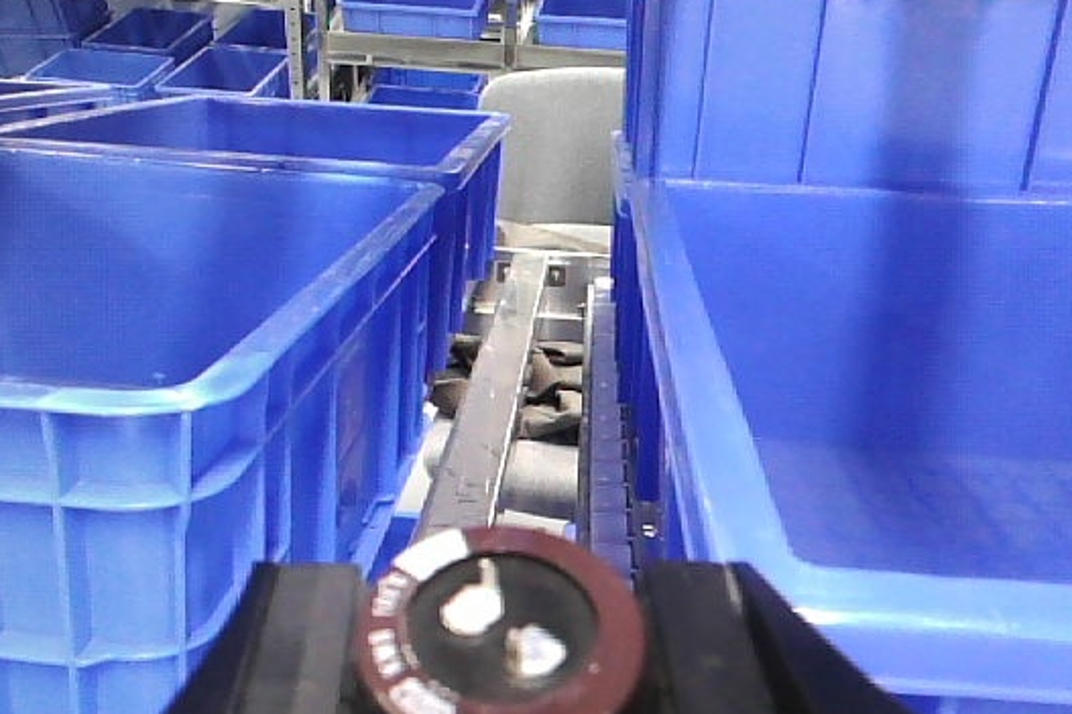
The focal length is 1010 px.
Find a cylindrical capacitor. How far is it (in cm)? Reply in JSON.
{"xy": [497, 637], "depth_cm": 9.6}
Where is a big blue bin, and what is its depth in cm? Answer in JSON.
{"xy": [344, 139], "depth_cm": 95.8}
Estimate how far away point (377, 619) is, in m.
0.097
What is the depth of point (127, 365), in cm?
66.9
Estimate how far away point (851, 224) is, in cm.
59.2
